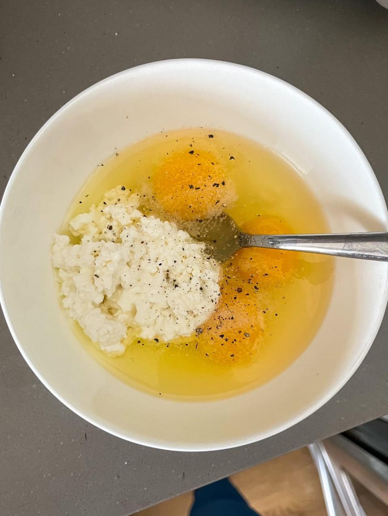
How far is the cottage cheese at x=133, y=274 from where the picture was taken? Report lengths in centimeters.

25.6

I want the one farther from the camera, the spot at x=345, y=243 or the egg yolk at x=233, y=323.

egg yolk at x=233, y=323

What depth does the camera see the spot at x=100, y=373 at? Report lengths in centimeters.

25.9

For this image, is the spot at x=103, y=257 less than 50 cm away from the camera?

Yes.

